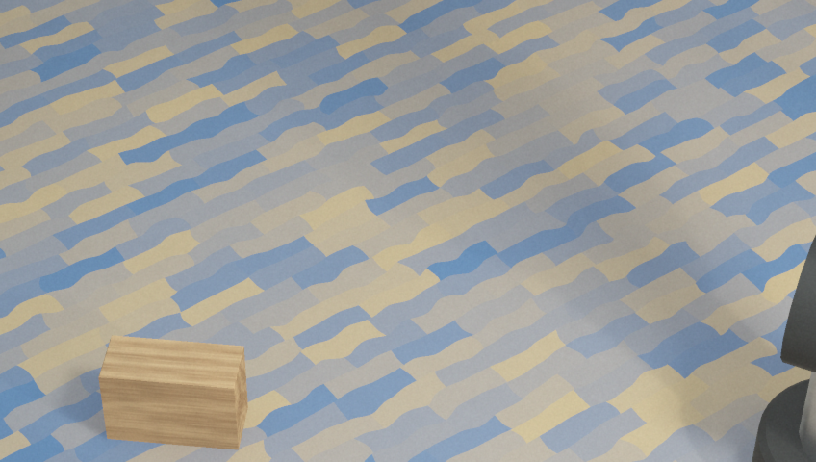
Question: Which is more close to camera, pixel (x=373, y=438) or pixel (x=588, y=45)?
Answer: Pixel (x=373, y=438).

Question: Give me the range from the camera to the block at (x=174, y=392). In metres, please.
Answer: 1.14 m.

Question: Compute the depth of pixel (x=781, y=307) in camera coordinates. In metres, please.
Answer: 1.27 m.

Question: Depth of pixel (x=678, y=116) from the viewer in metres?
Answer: 1.42 m.

